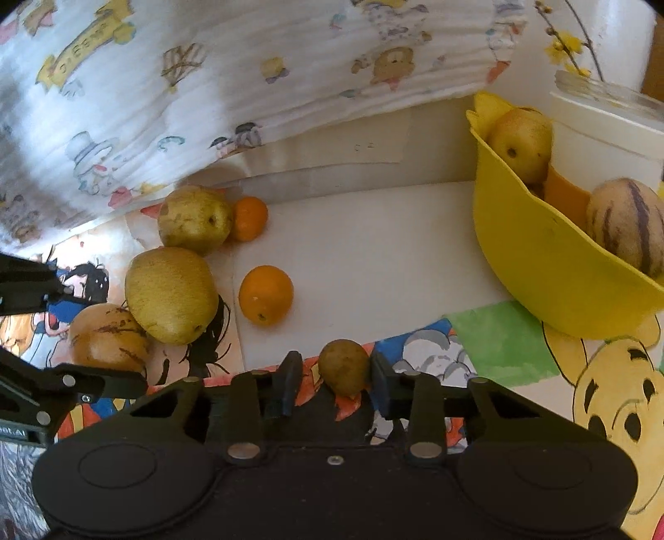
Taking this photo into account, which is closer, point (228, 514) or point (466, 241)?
point (228, 514)

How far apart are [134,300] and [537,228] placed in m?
0.21

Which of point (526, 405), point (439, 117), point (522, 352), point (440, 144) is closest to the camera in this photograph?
point (526, 405)

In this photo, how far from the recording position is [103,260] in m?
0.21

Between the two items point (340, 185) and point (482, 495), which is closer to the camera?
point (482, 495)

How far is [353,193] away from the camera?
26.4 cm

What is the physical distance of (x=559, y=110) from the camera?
11.8cm

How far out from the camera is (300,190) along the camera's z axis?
255mm

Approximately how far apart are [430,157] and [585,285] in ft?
0.61

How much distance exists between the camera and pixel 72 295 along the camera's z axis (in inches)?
7.62

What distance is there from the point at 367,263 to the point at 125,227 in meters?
0.21

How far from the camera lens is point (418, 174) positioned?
0.27 metres

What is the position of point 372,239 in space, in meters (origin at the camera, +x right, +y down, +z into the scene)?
(0.028, -0.035, 0.231)

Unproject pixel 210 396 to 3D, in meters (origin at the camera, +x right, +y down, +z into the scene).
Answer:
(-0.037, 0.033, 0.083)

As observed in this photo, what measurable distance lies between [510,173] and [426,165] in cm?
15.6

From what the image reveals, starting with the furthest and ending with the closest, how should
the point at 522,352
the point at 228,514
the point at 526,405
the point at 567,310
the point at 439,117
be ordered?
the point at 439,117 → the point at 522,352 → the point at 567,310 → the point at 526,405 → the point at 228,514

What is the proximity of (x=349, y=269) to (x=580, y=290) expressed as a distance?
148 millimetres

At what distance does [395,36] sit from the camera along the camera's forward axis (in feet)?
0.46

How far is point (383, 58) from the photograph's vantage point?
15.4cm

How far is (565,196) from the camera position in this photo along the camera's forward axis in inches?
5.38

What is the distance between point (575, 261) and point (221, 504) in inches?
6.14

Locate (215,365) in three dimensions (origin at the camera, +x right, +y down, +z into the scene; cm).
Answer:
(-7.0, 4.6, 16.8)

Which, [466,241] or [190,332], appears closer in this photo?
[190,332]
